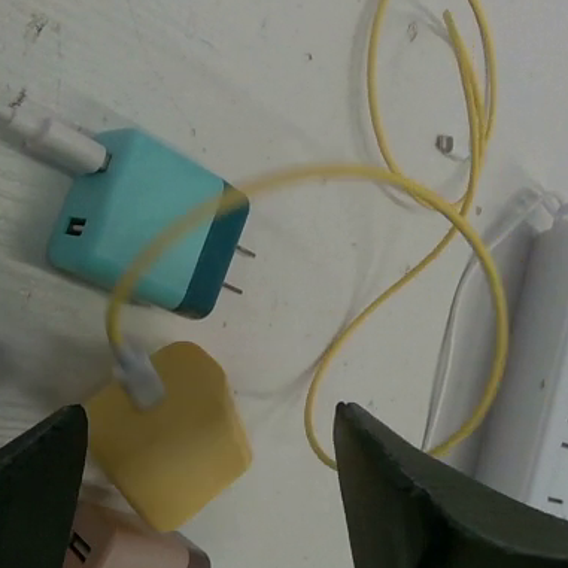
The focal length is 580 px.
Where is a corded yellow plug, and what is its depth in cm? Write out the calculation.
Position in the image: (169, 455)
Endpoints: (109, 479), (230, 394)
Span in the image = sqrt((230 - 109)**2 + (479 - 394)**2) = 148 px
Real span ~ 4.2 cm
Depth = focal length * real span / span in the image = 580 * 4.2 / 148 = 16.5 cm
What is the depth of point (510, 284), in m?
0.357
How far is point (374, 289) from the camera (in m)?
0.266
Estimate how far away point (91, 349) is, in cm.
17.7
